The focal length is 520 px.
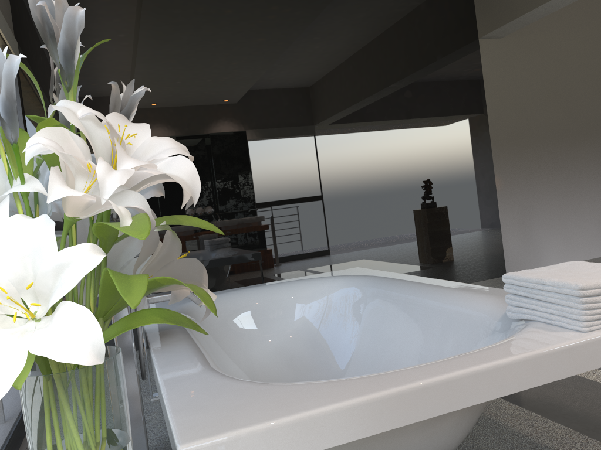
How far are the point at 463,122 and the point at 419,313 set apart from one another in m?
3.18

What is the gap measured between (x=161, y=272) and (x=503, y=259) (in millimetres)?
4791

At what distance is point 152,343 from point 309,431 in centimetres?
96

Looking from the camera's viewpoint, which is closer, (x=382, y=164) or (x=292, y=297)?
(x=292, y=297)

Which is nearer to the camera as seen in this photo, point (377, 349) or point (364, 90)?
point (377, 349)

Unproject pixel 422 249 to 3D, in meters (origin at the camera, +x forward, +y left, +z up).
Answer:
(4.76, -1.12, -0.28)

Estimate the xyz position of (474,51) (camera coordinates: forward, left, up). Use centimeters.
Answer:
(499, -167, 162)

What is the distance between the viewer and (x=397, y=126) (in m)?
4.69

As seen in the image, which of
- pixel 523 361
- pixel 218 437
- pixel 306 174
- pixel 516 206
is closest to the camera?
pixel 218 437

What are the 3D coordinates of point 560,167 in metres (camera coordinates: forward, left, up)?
(5.31, -2.65, 0.54)

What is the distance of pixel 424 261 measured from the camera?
4758 mm

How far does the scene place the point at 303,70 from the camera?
14.4 feet

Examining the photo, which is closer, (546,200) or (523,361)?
(523,361)

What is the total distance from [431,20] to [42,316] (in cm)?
489

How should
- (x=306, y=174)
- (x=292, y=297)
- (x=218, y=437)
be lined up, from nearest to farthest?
(x=218, y=437)
(x=292, y=297)
(x=306, y=174)

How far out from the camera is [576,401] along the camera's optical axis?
2.10m

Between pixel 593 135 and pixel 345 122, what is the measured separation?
2.85 meters

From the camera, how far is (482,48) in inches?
198

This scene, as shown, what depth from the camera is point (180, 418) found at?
1.11m

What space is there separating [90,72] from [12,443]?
2627mm

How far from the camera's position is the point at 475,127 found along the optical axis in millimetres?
4974

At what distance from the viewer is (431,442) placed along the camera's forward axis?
4.70ft

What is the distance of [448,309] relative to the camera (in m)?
2.06
